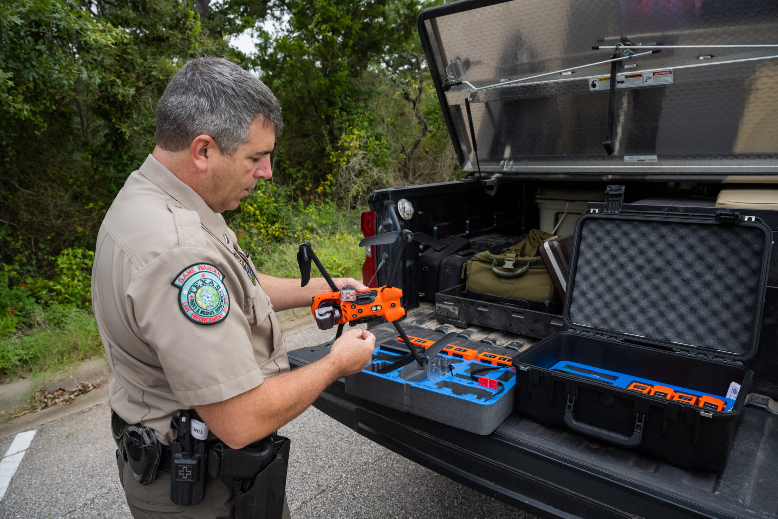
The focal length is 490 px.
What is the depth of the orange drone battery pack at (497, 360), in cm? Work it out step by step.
Endpoints: (477, 356), (511, 363)
Real size ≈ 16.1 cm
Size in the image = √((511 − 477)² + (363 − 356)²) = 35 px
Distance = focal length × real size ÷ size in the image = 490 × 16.1 ÷ 35 = 225.4 cm
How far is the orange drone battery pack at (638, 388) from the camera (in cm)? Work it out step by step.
Endpoints: (628, 384), (650, 390)
Real size ≈ 9.4 cm
Size in the image = √((650 − 628)² + (390 − 384)²) = 23 px
Distance = focal length × real size ÷ size in the image = 490 × 9.4 ÷ 23 = 200.3 cm
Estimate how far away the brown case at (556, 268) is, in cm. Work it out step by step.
Endpoints: (572, 234), (563, 303)
Real size ≈ 38.5 cm
Size in the image = √((572 − 563)² + (303 − 234)²) = 70 px
Distance = focal length × real size ÷ size in the image = 490 × 38.5 ÷ 70 = 269.5 cm
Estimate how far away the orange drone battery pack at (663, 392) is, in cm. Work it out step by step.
Endpoints: (650, 389), (674, 394)
Real size ≈ 9.8 cm
Size in the image = √((674 − 650)² + (394 − 389)²) = 25 px
Distance = focal length × real size ÷ size in the image = 490 × 9.8 ÷ 25 = 192.1 cm
